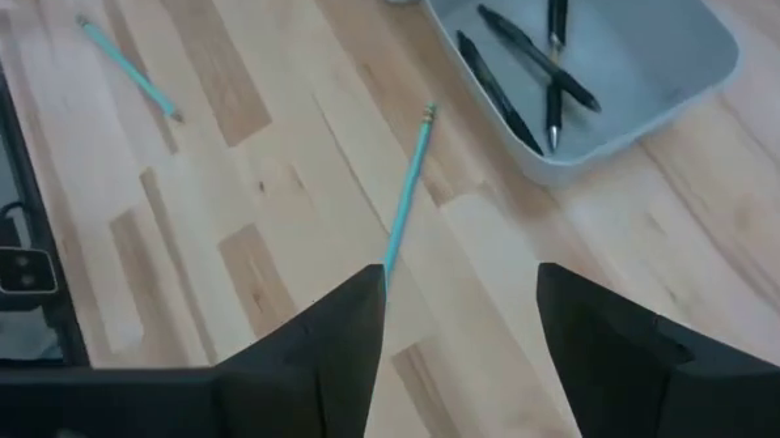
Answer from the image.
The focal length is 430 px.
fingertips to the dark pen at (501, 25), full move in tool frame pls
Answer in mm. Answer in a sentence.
Measured from the fingertips in the gripper's own frame, the dark pen at (501, 25) lies 56 millimeters right, 72 millimeters up and 281 millimeters forward.

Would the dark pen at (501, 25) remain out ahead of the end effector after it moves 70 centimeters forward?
No.

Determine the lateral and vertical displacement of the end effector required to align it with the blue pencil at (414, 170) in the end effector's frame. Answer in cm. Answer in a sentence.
Aligning the claw with the blue pencil at (414, 170) in gripper coordinates takes 1.5 centimeters left and 3.8 centimeters down.

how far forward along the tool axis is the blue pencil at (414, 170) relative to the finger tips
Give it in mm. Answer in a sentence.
Measured along the approach axis, the fingertips are short of the blue pencil at (414, 170) by 233 millimeters.

